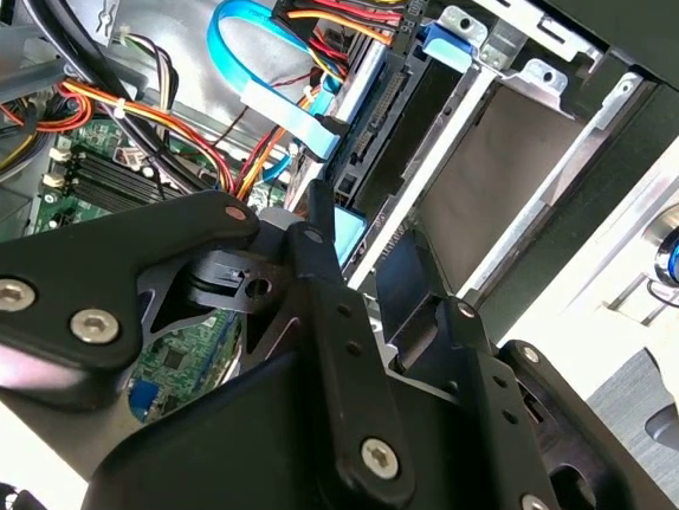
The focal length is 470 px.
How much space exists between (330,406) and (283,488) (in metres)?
0.01

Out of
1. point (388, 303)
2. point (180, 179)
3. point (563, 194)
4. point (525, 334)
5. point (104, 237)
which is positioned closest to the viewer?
point (104, 237)

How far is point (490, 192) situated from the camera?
257 millimetres

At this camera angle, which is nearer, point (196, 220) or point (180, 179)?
point (196, 220)

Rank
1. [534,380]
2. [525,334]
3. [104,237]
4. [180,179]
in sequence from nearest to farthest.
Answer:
[104,237], [534,380], [180,179], [525,334]

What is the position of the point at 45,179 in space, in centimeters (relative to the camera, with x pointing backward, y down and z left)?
(-30.3, -5.0, 19.5)

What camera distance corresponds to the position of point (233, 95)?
0.32 m

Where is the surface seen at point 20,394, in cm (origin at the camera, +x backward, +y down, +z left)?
(-6.2, 1.9, 4.3)

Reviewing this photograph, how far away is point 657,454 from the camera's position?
184.6cm

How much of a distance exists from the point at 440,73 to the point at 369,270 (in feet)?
0.28

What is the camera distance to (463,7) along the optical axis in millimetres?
155

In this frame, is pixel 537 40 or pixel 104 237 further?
pixel 537 40

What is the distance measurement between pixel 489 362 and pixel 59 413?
0.08 m

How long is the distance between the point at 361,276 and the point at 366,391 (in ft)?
0.44

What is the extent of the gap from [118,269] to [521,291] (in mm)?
159

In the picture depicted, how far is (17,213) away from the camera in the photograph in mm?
325

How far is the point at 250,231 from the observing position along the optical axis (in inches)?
4.20

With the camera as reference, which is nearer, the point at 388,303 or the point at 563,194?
the point at 388,303

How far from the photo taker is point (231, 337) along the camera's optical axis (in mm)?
371

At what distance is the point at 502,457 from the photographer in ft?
0.25

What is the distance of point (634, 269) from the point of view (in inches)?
15.56

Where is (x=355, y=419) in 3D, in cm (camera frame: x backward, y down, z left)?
(-6.8, 2.4, -0.2)

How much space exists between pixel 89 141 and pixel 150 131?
91mm
